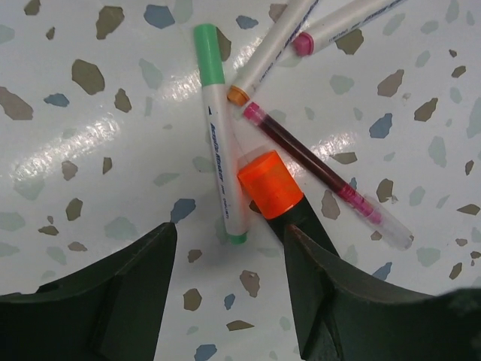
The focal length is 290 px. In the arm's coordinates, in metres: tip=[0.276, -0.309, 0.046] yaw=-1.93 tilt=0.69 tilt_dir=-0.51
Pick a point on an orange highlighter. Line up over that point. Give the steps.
Orange highlighter: pixel (266, 178)
Going straight down, the gripper lands at: (225, 217)
Offset right in the picture ≈ 0.022 m
Offset up in the picture ≈ 0.024 m
Picture right, in the arm's axes = (cos(yaw), sin(yaw)) = (cos(-1.93), sin(-1.93)) = (-0.352, -0.936)
Picture up, in the arm's axes = (-sin(yaw), cos(yaw)) = (0.936, -0.352)
Move = offset right × picture right + offset up × picture up = 0.022 × (-0.352, -0.936) + 0.024 × (0.936, -0.352) = (0.015, -0.029) m
Goal = tip + move = (0.276, -0.309) + (0.015, -0.029) = (0.291, -0.338) m
Length of the move = √(0.015² + (-0.029)²) = 0.033 m
Lined up to begin with (within 0.02 m)? 0.033 ≥ 0.02, so no
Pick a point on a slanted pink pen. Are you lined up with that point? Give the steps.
Slanted pink pen: pixel (396, 235)
Going straight down, the gripper lands at: (225, 217)
Offset right in the picture ≈ 0.115 m
Offset up in the picture ≈ -0.017 m
Picture right, in the arm's axes = (cos(yaw), sin(yaw)) = (cos(-1.93), sin(-1.93)) = (-0.352, -0.936)
Picture up, in the arm's axes = (-sin(yaw), cos(yaw)) = (0.936, -0.352)
Move = offset right × picture right + offset up × picture up = 0.115 × (-0.352, -0.936) + (-0.017) × (0.936, -0.352) = (-0.056, -0.102) m
Goal = tip + move = (0.276, -0.309) + (-0.056, -0.102) = (0.220, -0.411) m
Length of the move = √((-0.056)² + (-0.102)²) = 0.116 m
Lined up (within 0.02 m)? 0.116 ≥ 0.02, so no
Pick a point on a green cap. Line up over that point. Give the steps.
Green cap: pixel (206, 41)
Going straight down, the gripper lands at: (225, 217)
Offset right in the picture ≈ -0.011 m
Offset up in the picture ≈ 0.096 m
Picture right, in the arm's axes = (cos(yaw), sin(yaw)) = (cos(-1.93), sin(-1.93)) = (-0.352, -0.936)
Picture up, in the arm's axes = (-sin(yaw), cos(yaw)) = (0.936, -0.352)
Move = offset right × picture right + offset up × picture up = -0.011 × (-0.352, -0.936) + 0.096 × (0.936, -0.352) = (0.094, -0.023) m
Goal = tip + move = (0.276, -0.309) + (0.094, -0.023) = (0.370, -0.332) m
Length of the move = √(0.094² + (-0.023)²) = 0.097 m
Lined up to begin with (within 0.02 m)? 0.097 ≥ 0.02, so no
